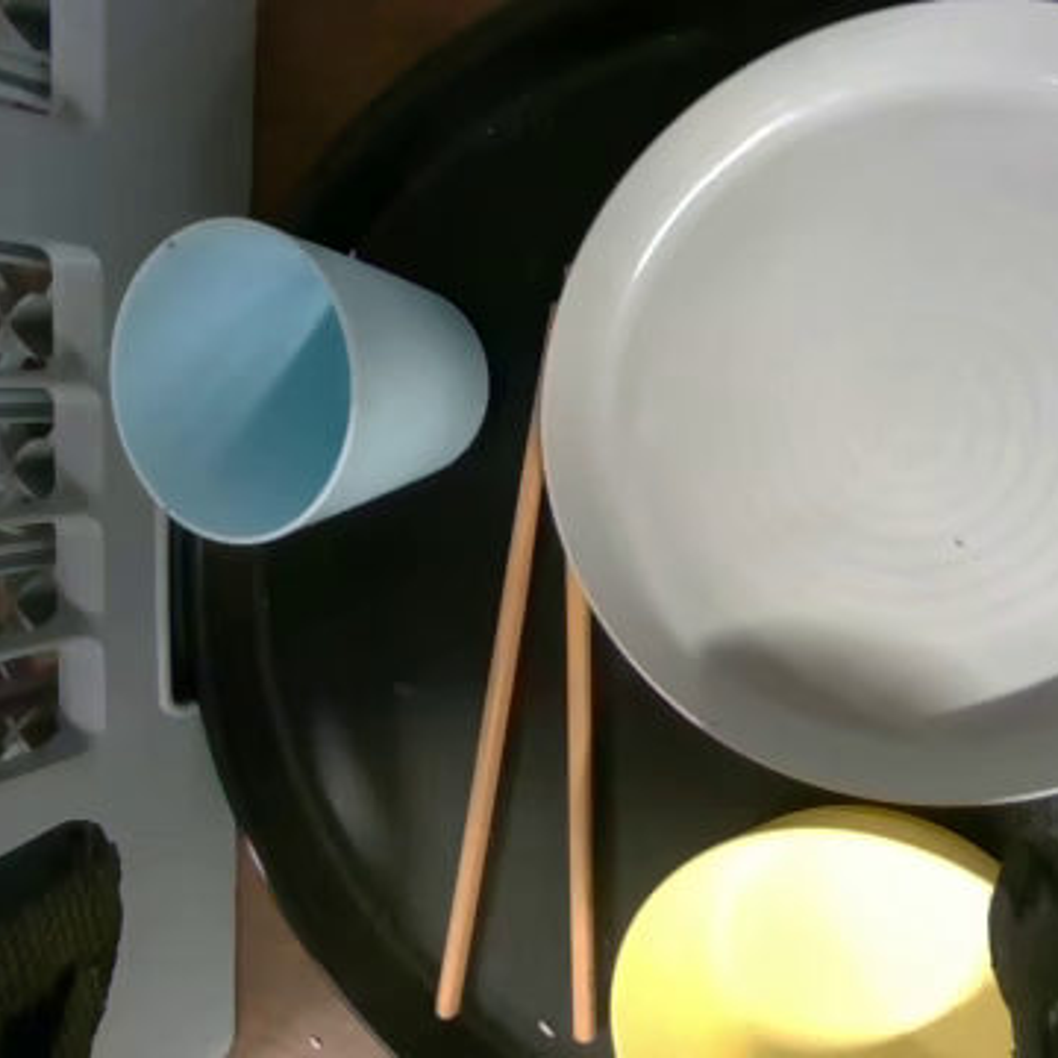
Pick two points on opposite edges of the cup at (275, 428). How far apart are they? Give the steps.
True span ≈ 7.4 cm
Edges: (233, 541), (341, 258)
Span in the image = √((341 - 233)² + (541 - 258)²) = 303 px
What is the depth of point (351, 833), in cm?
34.2
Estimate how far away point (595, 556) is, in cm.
26.9
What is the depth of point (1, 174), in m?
0.25
